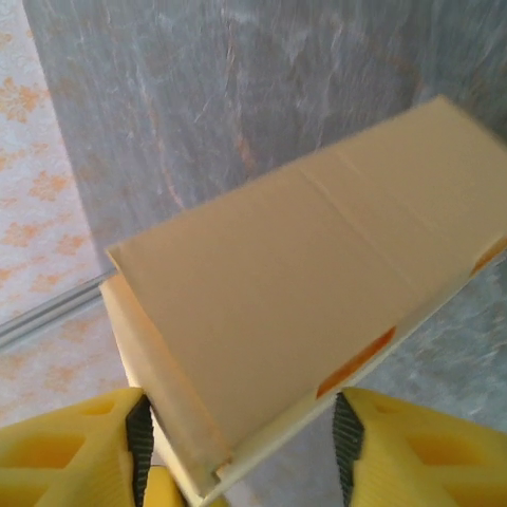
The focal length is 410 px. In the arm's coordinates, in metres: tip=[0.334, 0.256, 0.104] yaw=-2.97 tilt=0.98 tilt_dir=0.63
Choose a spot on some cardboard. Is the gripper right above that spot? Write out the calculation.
Cardboard: pixel (265, 296)
Spot straight below the gripper: (467, 240)
Gap right in the image ≈ -0.006 m
Gap up in the image ≈ 0.027 m, ignoring height (the point only appears below the landing spot because of the viewpoint)
Image right, in the arm's axes = (cos(yaw), sin(yaw)) = (cos(-2.97), sin(-2.97)) = (-0.985, -0.171)
Image up, in the arm's axes = (-sin(yaw), cos(yaw)) = (0.171, -0.985)
Move = gap right × image right + gap up × image up = -0.006 × (-0.985, -0.171) + 0.027 × (0.171, -0.985) = (0.011, -0.026) m
New position = tip + move = (0.334, 0.256) + (0.011, -0.026) = (0.345, 0.230) m
Length of the move = √(0.011² + (-0.026)²) = 0.028 m
Lined up (within 0.02 m)? 0.028 ≥ 0.02, so no
